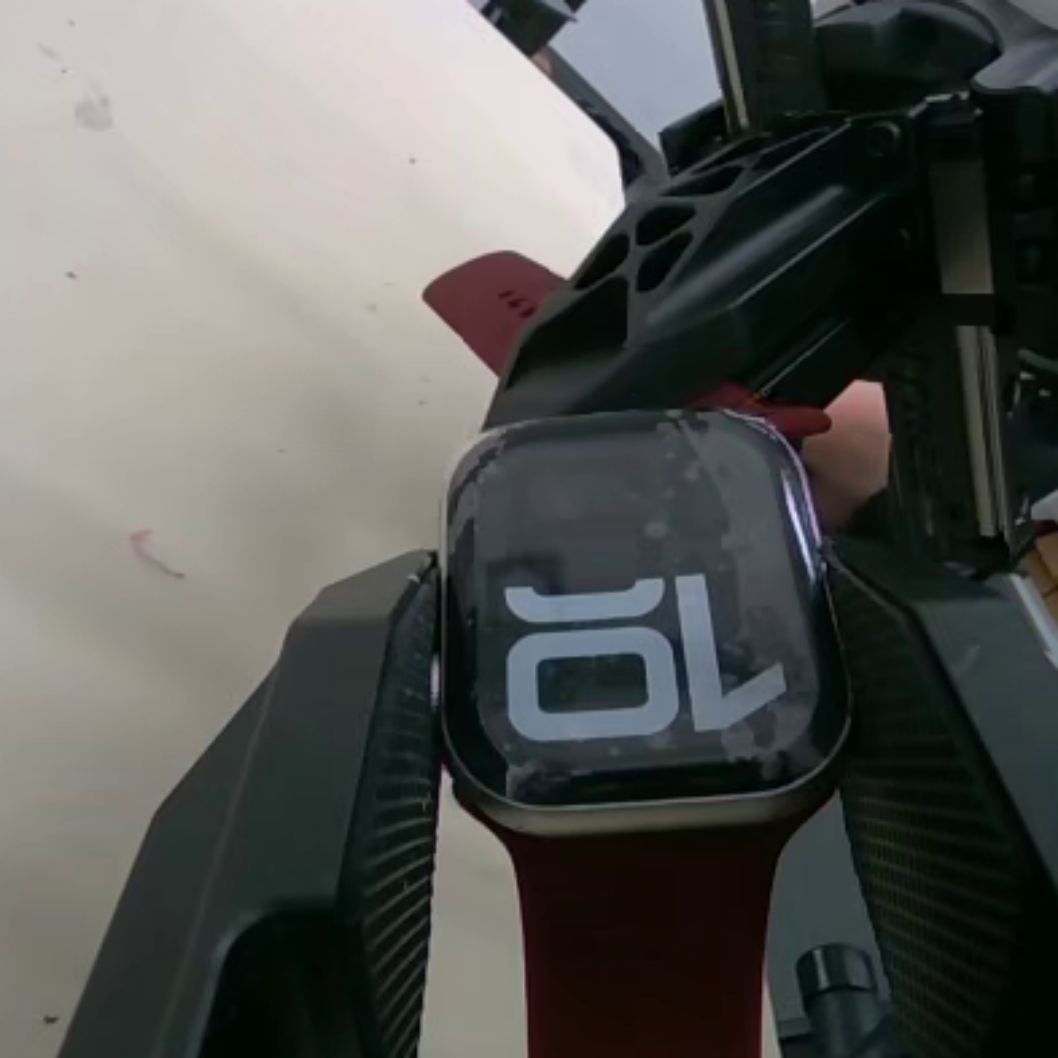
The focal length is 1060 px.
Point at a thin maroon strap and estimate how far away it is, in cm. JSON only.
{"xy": [642, 922], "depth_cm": 8.8}
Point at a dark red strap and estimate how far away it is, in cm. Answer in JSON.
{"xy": [485, 300], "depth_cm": 15.1}
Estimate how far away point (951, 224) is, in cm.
13.4
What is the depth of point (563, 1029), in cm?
9.1
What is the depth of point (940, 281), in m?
0.138
